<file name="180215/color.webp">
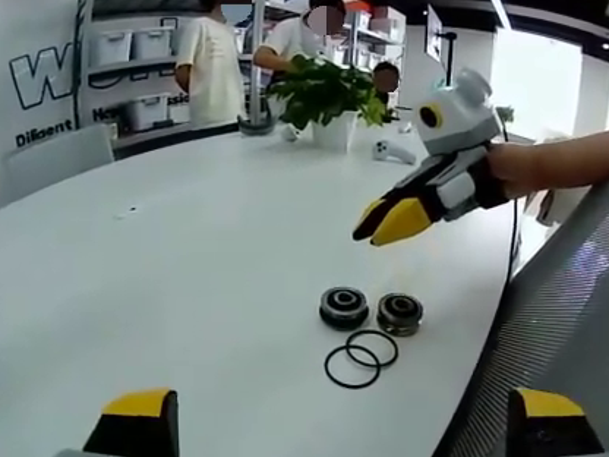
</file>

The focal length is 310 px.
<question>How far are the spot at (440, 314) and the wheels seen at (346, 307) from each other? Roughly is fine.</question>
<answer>about 10 cm</answer>
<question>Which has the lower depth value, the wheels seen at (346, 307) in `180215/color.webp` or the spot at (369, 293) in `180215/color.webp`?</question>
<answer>the wheels seen at (346, 307) in `180215/color.webp`</answer>
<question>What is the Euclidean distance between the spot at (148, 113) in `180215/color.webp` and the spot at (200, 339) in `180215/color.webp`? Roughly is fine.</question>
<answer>about 237 cm</answer>
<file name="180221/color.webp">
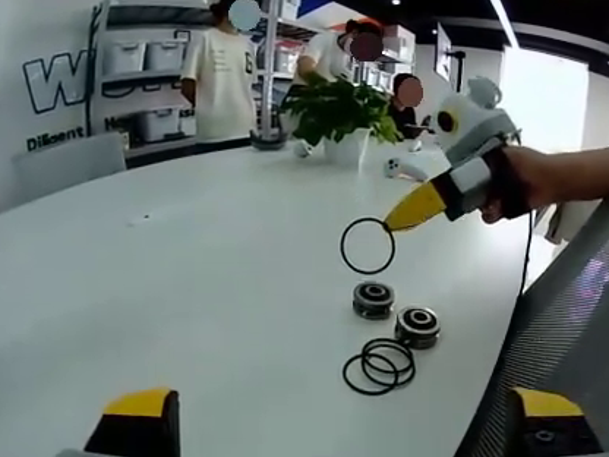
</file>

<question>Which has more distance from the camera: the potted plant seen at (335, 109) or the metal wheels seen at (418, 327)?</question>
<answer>the potted plant</answer>
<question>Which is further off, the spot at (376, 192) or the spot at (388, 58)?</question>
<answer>the spot at (388, 58)</answer>
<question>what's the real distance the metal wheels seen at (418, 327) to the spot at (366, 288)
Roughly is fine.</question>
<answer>about 7 cm</answer>
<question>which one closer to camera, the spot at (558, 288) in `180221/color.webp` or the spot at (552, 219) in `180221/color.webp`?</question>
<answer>the spot at (558, 288) in `180221/color.webp`</answer>
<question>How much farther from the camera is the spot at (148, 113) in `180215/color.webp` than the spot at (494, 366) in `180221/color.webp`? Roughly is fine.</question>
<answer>186 cm</answer>
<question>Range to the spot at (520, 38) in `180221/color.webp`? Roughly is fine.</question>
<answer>about 363 cm</answer>
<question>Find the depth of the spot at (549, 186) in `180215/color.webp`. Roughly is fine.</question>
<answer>about 25 cm</answer>
